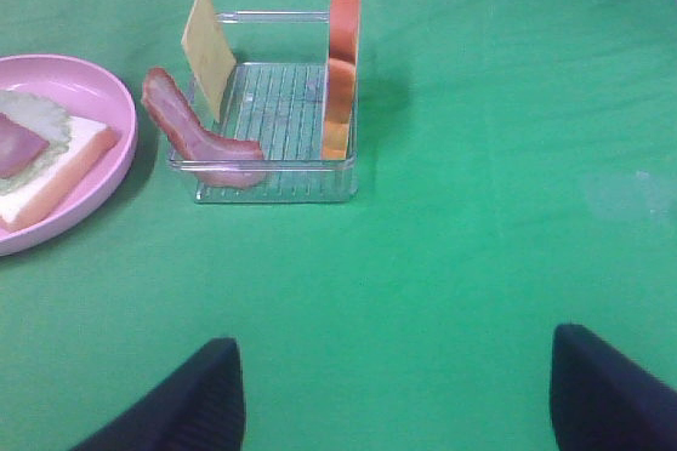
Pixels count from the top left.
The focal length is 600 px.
(1) Camera-to-white bread slice at <30, 204> range in cm? No need to be exact. Spell it out.
Solution: Forty-four centimetres
(2) What's the sideways correction so the jaws line up with the white bread slice at <30, 204> in cm? No need to be exact. Spell it out.
Solution: Left by twenty-five centimetres
(3) Give the straight-line distance between the bacon at <163, 98> and the tool tip. (Unit: cm) No need to be exact. Spell it out.
Solution: Thirty-six centimetres
